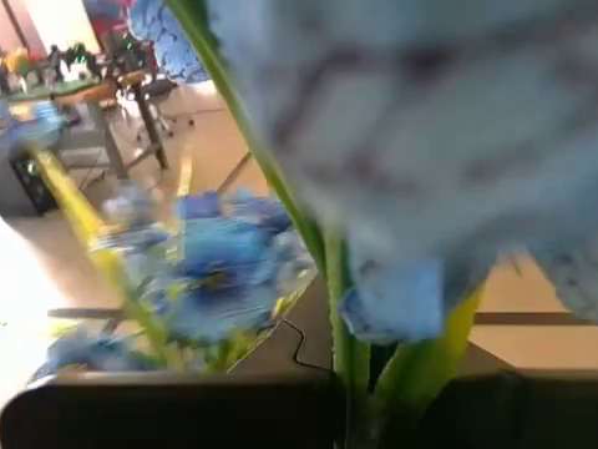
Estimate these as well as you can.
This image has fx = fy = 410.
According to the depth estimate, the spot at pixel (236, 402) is three centimetres from the camera.
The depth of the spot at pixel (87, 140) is three hundred four centimetres.
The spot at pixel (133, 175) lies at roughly three hundred thirty-one centimetres from the camera.
